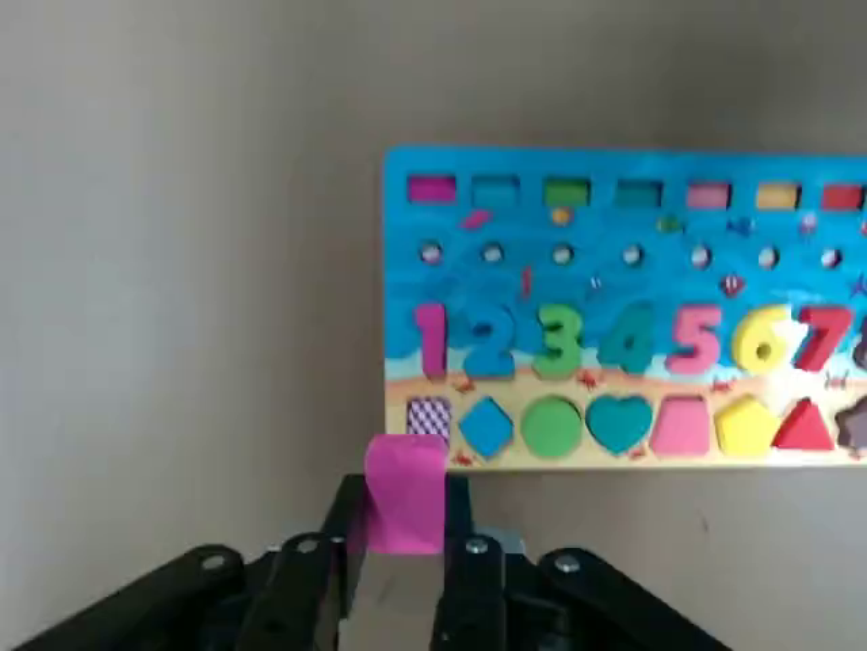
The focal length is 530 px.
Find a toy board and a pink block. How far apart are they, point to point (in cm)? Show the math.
Toy board: pixel (598, 308), depth ≈ 28.3 cm
Pink block: pixel (404, 467), depth ≈ 14.7 cm
Offset in the image plane ≈ 10.9 cm
Depth offset = 28.3 − 14.7 = 13.6 cm
Straight-line distance = √(offset in the image plane² + depth offset²) = √(10.9² + 13.6²) = 17.4 cm
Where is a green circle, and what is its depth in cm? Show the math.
Position in the image: (552, 419)
Opposite edges: (520, 427), (581, 427)
Size in pixels = 581 − 520 = 61 px
Physical size ≈ 3.4 cm
Distance from the camera = focal length × physical size ÷ size in pixels = 530 × 3.4 ÷ 61 = 29.5 cm
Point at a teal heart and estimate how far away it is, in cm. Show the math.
Position in the image: (618, 423)
Opposite edges: (588, 425), (649, 425)
Size in pixels = 649 − 588 = 61 px
Physical size ≈ 3.5 cm
Distance from the camera = focal length × physical size ÷ size in pixels = 530 × 3.5 ÷ 61 = 30.4 cm
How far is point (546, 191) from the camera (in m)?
0.27
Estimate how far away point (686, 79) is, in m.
0.26
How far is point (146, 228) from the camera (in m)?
0.27
